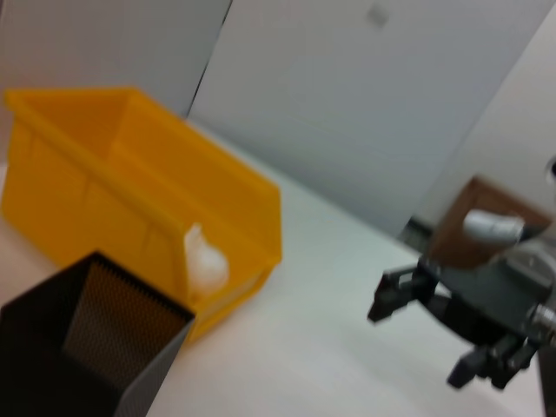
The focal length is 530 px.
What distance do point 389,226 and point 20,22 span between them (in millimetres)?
619

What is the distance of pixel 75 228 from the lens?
42.6 cm

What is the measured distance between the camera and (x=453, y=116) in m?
0.80

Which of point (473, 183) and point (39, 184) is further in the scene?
point (473, 183)

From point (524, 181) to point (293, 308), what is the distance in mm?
2497

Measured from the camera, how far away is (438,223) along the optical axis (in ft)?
9.43

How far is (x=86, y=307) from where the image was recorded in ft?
1.11

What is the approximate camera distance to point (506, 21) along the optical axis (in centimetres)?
74.2

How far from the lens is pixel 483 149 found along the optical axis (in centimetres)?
268.6

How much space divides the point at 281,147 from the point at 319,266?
254 millimetres

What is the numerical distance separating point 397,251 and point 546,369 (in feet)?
6.44

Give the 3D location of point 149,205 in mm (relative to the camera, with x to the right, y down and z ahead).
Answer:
(-87, -4, 378)

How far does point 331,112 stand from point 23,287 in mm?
544

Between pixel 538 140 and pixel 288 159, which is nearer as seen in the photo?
pixel 288 159

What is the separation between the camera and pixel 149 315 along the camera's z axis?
0.33m

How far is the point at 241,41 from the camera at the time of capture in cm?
81.6

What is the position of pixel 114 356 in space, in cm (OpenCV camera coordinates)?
(-10.1, 9.3, 34.1)

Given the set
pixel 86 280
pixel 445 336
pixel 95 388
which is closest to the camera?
pixel 95 388

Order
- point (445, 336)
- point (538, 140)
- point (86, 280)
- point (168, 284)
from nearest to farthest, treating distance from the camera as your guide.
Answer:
1. point (86, 280)
2. point (168, 284)
3. point (445, 336)
4. point (538, 140)

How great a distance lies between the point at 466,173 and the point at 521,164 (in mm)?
258

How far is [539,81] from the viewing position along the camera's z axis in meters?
2.47

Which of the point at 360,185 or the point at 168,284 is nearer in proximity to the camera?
the point at 168,284

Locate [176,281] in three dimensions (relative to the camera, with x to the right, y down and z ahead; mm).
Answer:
(-70, 51, 387)
